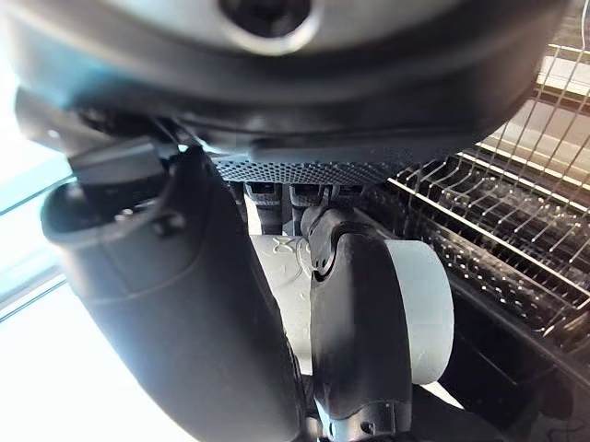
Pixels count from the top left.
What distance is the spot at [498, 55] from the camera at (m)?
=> That's 0.044 m.
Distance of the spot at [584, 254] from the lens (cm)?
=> It's roughly 30.7 cm from the lens.
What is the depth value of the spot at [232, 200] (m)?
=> Maybe 0.061 m.
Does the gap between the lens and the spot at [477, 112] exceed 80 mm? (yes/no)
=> no
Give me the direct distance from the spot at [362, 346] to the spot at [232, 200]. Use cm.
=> Roughly 5.2 cm.
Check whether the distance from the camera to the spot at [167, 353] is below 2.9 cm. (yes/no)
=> no
